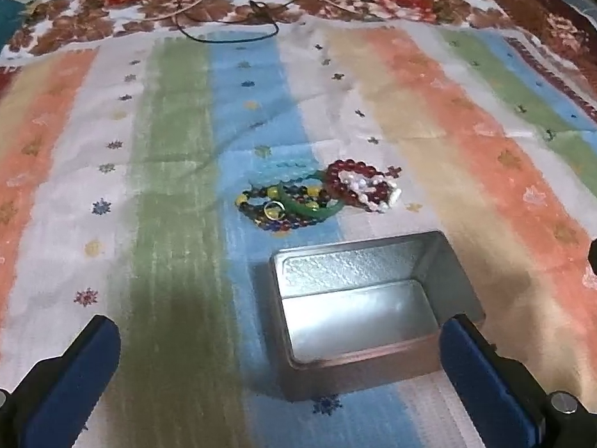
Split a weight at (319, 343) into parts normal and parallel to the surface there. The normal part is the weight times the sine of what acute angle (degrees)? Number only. 88
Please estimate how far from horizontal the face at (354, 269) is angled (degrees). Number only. 85
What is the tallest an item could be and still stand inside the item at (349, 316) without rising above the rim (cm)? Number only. 5.9
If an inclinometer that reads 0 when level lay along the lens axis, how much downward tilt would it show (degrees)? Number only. 48
